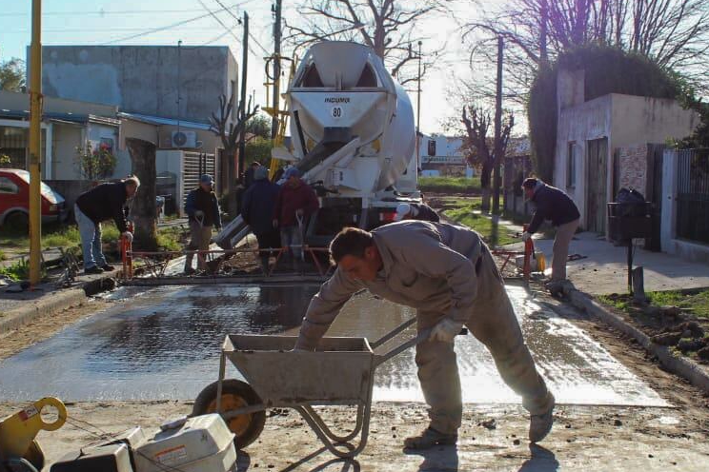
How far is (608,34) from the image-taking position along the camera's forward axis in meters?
43.1

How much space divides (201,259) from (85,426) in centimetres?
983

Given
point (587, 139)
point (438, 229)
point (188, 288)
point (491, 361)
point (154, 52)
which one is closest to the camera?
point (438, 229)

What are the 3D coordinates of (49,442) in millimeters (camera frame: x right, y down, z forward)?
(-1901, 1284, 6241)

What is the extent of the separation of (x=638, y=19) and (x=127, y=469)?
4289cm

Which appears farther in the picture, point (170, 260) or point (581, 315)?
point (170, 260)

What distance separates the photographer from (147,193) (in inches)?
754

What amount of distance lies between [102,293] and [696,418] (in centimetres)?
953

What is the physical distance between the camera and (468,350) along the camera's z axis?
9.74 m

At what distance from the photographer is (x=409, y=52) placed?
48442 millimetres

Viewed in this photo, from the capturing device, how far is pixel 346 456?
5.80 m

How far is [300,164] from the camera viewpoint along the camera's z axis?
1781cm

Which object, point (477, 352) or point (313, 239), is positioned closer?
point (477, 352)

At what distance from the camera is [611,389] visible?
8.01m

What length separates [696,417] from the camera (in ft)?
23.7

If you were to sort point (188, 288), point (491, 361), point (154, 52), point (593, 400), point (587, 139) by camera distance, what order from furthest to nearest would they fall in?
1. point (154, 52)
2. point (587, 139)
3. point (188, 288)
4. point (491, 361)
5. point (593, 400)

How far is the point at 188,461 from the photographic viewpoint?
3.20 meters

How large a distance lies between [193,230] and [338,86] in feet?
12.3

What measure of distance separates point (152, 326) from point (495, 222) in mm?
19380

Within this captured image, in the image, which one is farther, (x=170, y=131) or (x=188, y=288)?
(x=170, y=131)

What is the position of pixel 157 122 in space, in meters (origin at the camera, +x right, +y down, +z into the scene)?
(-8.43, -4.87, 43.34)

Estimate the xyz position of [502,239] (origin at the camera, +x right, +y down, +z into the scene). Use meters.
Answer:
(3.53, 0.08, 24.34)

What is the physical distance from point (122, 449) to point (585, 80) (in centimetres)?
2782
